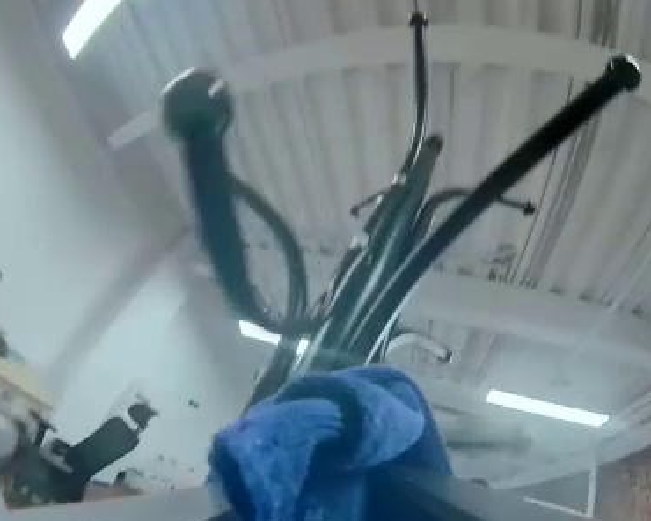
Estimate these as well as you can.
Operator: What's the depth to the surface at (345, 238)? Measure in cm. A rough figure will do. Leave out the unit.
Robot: 240
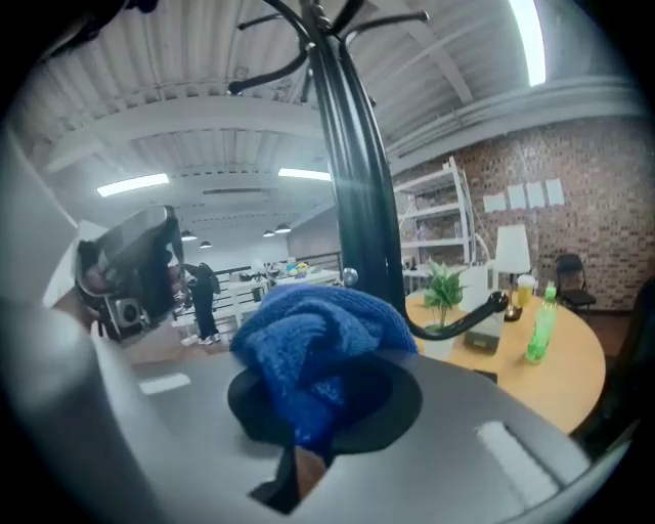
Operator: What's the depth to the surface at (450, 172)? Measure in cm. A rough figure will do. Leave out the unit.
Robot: 148
